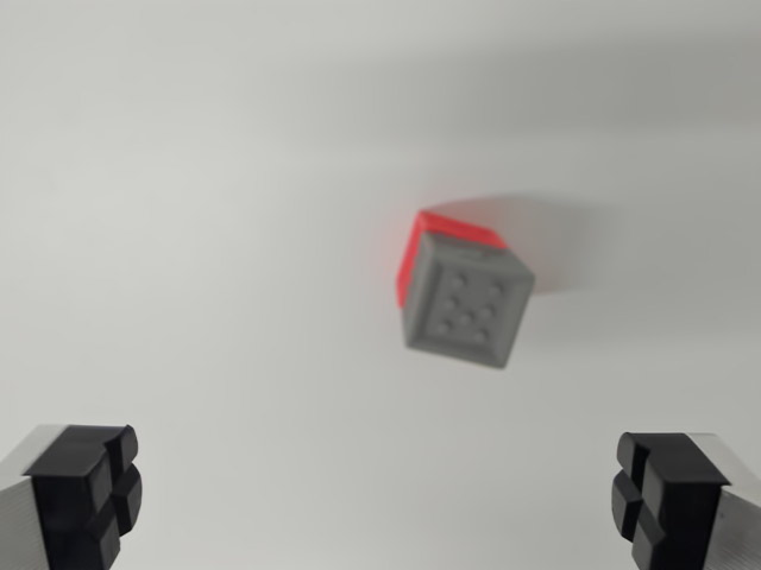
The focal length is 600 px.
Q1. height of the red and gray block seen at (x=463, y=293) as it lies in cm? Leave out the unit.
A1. 10.4

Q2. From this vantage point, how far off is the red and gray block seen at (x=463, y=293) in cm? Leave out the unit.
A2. 31.1

